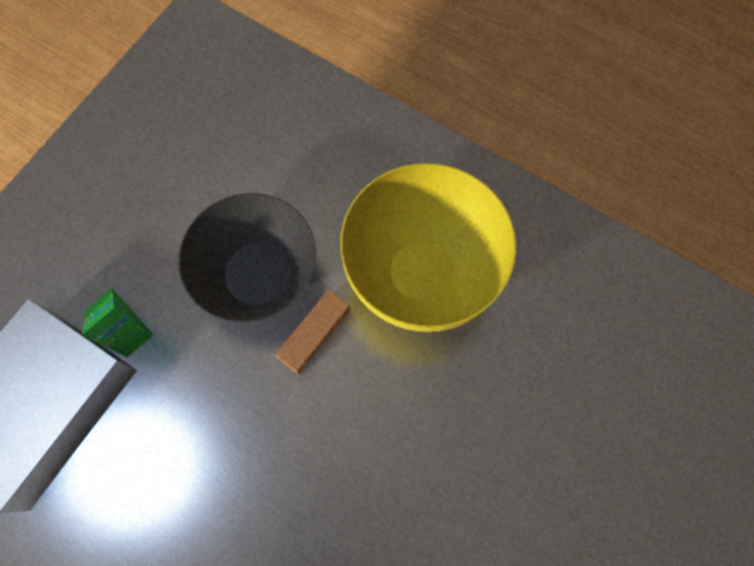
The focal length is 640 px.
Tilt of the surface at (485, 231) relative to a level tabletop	61 degrees
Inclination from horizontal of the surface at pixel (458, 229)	46 degrees
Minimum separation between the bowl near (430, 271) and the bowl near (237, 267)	4 cm
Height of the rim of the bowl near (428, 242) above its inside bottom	13 cm
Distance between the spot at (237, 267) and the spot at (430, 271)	32 cm
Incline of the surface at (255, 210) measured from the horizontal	61 degrees
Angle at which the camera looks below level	72 degrees
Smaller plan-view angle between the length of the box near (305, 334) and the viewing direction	38 degrees
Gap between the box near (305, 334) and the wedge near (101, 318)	21 cm
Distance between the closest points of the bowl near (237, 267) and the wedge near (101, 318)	9 cm
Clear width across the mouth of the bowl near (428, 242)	25 cm
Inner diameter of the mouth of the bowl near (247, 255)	21 cm
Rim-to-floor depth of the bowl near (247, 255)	8 cm
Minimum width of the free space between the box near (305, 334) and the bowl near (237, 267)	4 cm
